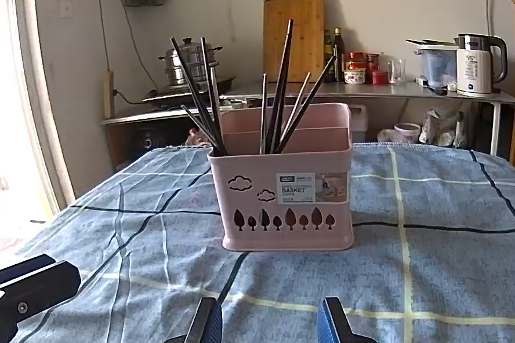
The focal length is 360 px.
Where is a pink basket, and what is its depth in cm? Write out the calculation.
Location: (290, 200)
Edges: (214, 178), (349, 176)
Size in pixels = √((349 − 214)² + (178 − 176)²) = 135 px
Actual size ≈ 13.8 cm
Depth = focal length × actual size / size in pixels = 360 × 13.8 / 135 = 36.8 cm
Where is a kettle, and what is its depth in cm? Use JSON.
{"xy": [477, 64], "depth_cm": 103.6}
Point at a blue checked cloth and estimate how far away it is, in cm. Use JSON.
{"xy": [460, 273], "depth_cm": 30.4}
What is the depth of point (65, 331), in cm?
29.1
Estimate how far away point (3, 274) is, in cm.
14.5
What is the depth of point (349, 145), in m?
0.35
